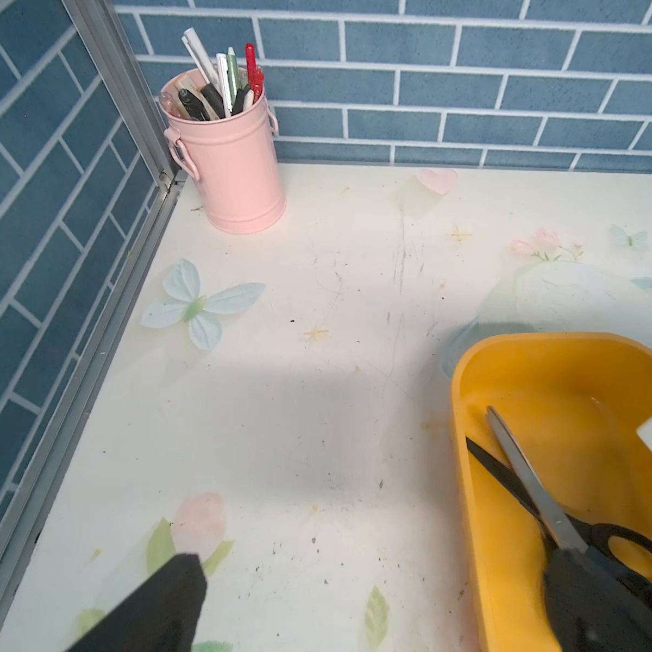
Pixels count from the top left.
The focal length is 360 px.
In this image, the pink case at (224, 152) sits on the gripper's left.
In gripper coordinates, the vertical delta from the gripper's pointing axis to the pink case is 8.7 centimetres up.
For the fingertips to be even with the pink case, the arm must advance 32.6 centimetres.
